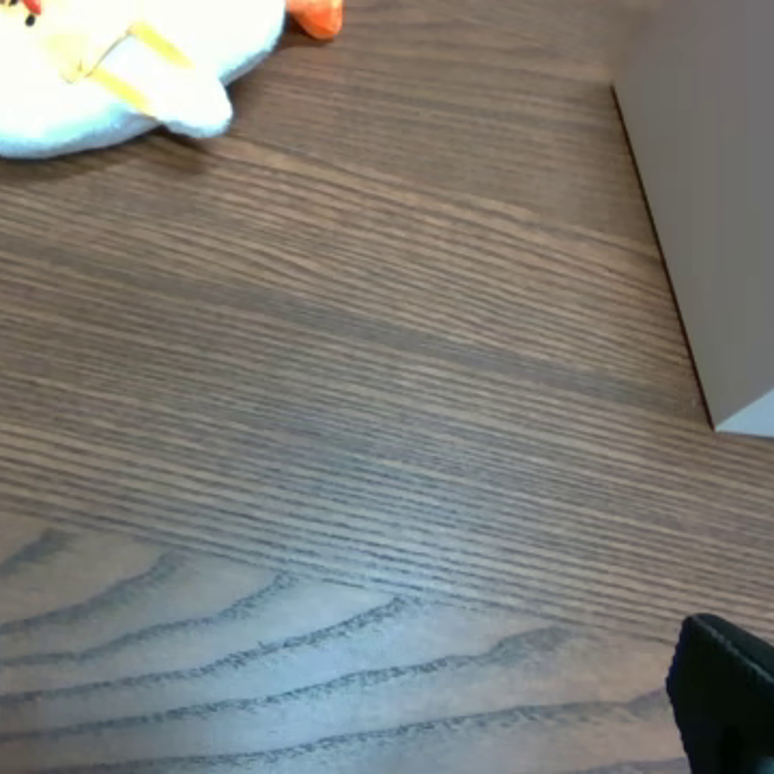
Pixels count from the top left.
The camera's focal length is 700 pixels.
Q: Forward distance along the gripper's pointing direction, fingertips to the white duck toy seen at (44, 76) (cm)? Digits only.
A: 16.3
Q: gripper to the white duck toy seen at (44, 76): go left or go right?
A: left
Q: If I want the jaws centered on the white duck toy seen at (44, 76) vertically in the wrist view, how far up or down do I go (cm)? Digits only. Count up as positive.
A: +6.5
